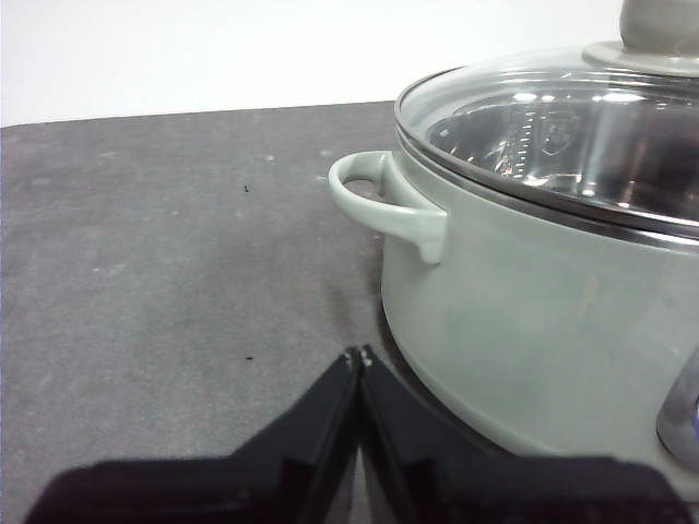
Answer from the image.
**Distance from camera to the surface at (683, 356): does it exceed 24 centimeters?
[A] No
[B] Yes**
A

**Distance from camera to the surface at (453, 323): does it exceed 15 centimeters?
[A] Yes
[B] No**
A

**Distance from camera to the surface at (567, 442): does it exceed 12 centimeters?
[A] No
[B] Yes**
B

